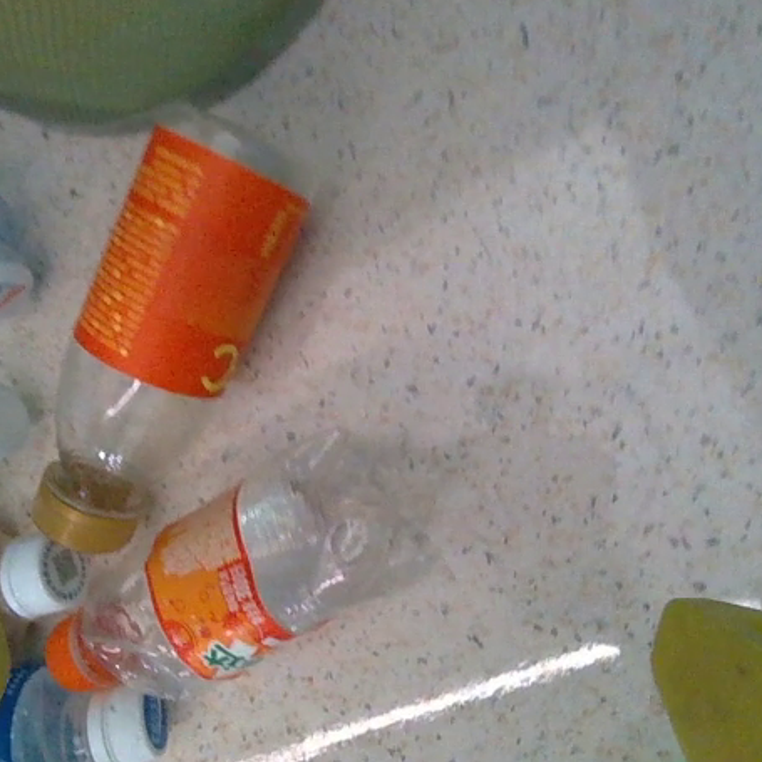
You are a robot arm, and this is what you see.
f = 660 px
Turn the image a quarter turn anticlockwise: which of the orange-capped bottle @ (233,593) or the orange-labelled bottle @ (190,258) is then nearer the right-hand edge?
the orange-capped bottle

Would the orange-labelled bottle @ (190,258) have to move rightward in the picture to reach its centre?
yes

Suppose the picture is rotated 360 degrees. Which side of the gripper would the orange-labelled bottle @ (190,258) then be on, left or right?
left

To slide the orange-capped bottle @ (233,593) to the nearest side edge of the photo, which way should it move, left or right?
left

